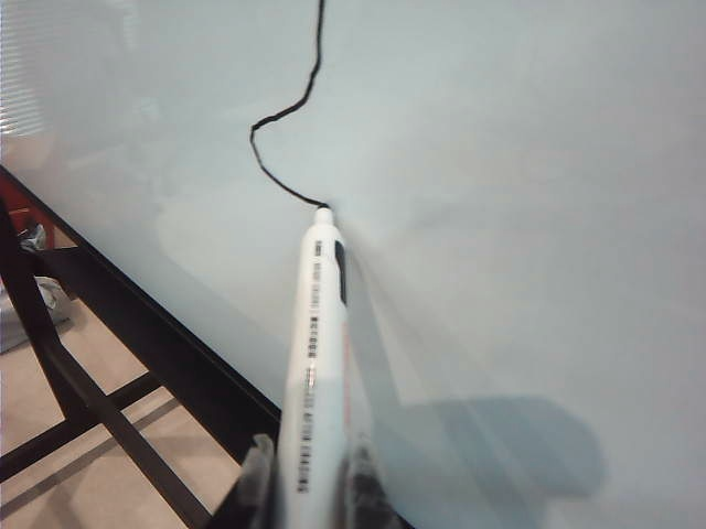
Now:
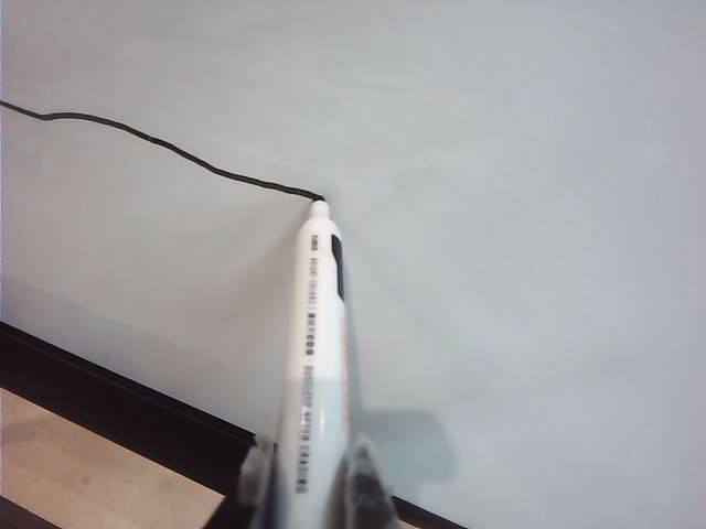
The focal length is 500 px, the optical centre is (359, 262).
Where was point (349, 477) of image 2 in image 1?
on the gripper
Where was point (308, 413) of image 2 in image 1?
moved
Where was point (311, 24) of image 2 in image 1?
out of view
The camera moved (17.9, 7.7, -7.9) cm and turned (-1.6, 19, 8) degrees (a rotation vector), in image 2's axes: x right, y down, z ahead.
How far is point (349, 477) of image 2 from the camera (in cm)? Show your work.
Same point in image 1: it moves with the camera, so can't triangulate
Depth by eye ≈ 8.5 cm
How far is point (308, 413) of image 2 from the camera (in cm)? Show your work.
Same point in image 1: it moved, so can't triangulate
Depth by eye ≈ 10.7 cm
